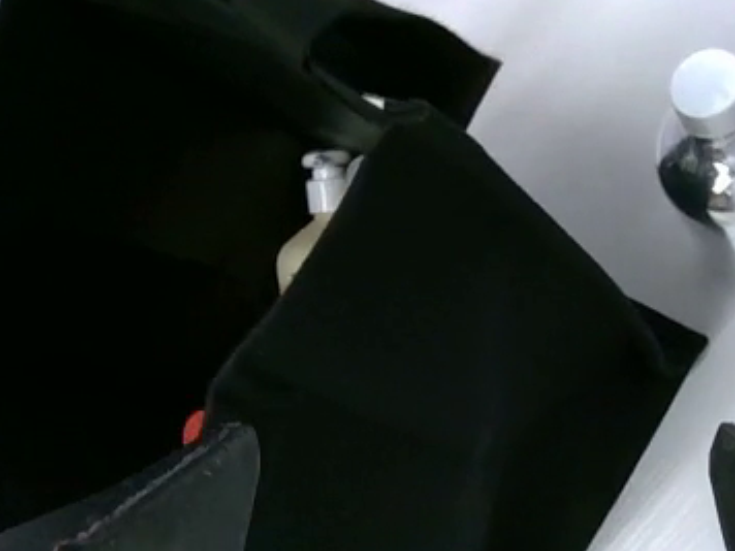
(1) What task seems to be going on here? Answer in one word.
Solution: Packing
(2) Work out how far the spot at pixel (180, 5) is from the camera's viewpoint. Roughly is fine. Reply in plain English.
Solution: It's roughly 314 millimetres from the lens.
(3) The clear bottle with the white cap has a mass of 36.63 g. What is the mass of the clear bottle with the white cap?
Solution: Its mass is 36.63 g.
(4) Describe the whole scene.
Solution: A large black fabric bag lies open on a pale surface, with a white-topped pump bottle and a bit of something red showing inside it. A clear bottle with a white cap stands outside the bag on the right. Dark gripper fingers show at the lower left and right edges.
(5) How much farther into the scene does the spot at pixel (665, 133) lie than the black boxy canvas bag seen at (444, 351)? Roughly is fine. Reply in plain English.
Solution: That's about 97 millimetres.
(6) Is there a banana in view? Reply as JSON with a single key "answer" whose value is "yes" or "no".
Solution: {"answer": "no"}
